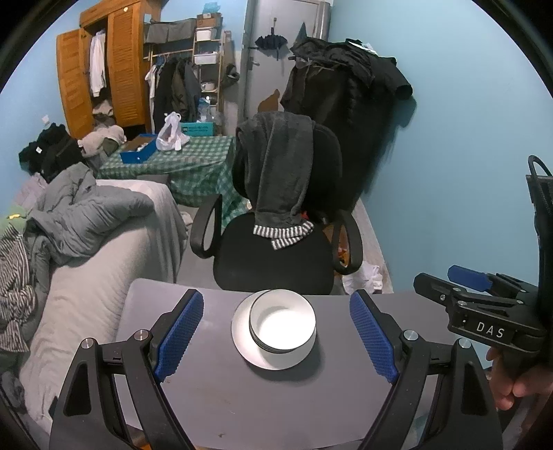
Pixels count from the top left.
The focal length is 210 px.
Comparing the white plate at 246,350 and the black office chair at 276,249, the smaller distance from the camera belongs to the white plate.
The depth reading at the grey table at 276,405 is 31.9 centimetres.
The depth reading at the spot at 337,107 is 79.5 centimetres.
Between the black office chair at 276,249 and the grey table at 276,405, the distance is 59.1 centimetres.
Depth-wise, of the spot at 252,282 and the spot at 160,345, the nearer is the spot at 160,345.
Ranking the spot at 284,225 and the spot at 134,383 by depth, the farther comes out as the spot at 284,225.
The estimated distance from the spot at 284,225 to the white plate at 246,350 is 60.6 centimetres.
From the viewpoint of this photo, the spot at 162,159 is 132.4 centimetres away.
